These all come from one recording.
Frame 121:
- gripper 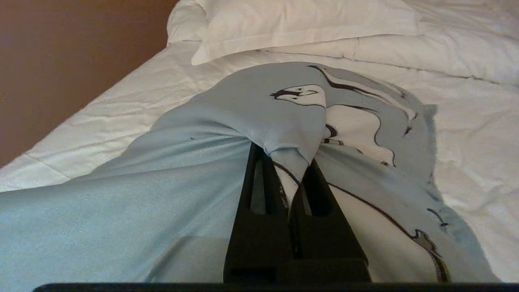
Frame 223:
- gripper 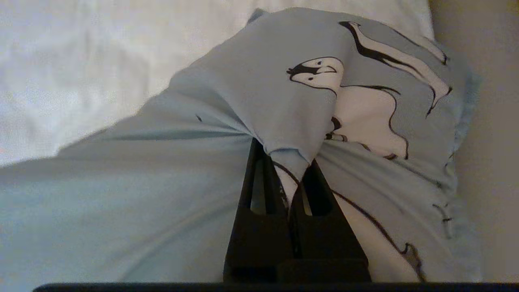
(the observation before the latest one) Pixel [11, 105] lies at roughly one thousand three hundred thirty-nine millimetres from the camera.
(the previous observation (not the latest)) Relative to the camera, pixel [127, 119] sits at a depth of seven hundred seventy-nine millimetres.
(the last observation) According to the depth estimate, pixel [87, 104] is four hundred eighty-three millimetres from the camera.
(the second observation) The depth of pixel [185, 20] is five hundred forty millimetres.
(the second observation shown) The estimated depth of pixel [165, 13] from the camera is five hundred forty-six millimetres.
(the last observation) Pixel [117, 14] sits five hundred forty-six millimetres from the camera.
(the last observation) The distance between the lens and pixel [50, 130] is four hundred sixty-seven millimetres.
